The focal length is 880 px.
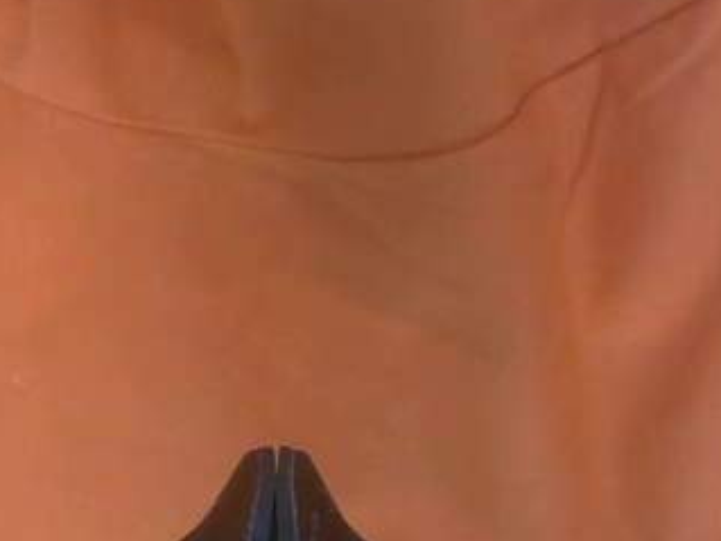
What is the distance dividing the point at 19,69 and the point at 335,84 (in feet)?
0.219

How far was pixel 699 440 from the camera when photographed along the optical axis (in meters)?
0.187

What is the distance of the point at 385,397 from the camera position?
19.6 centimetres

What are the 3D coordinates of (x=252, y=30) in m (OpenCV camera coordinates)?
(-0.021, -0.045, 0.171)

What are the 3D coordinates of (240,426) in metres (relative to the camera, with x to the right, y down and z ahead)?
(-0.028, 0.037, 0.204)

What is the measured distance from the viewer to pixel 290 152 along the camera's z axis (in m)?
0.182

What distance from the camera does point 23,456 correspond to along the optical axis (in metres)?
0.216

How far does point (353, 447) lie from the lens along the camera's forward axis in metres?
0.201

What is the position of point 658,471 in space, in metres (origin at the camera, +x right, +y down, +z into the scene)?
(0.064, 0.043, 0.191)

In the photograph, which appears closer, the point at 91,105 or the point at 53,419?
the point at 91,105

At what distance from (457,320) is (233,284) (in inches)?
1.92

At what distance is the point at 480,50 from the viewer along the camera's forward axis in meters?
0.169

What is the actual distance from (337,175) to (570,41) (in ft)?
0.162

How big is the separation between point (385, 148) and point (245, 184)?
30mm

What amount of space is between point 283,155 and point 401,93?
27 mm

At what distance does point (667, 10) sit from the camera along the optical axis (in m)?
0.159

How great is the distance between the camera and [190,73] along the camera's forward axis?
178 millimetres

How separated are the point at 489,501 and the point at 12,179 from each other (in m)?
0.129

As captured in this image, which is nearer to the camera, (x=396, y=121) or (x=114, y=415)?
(x=396, y=121)

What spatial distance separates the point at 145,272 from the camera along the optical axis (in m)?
0.195

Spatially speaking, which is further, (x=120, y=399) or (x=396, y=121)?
(x=120, y=399)
